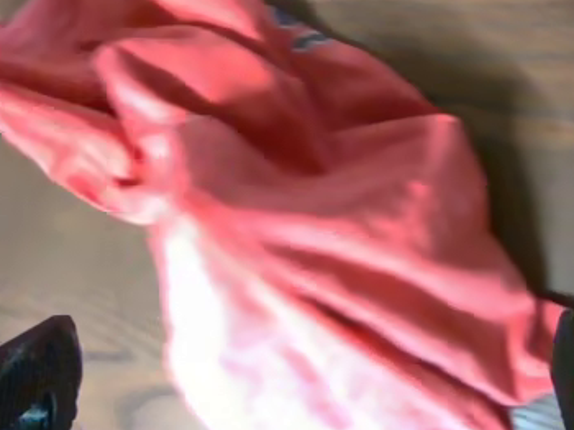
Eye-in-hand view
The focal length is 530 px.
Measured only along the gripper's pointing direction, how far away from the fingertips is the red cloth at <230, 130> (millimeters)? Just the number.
177
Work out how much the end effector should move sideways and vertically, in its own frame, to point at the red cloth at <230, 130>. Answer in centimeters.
left 4.2 and down 2.5
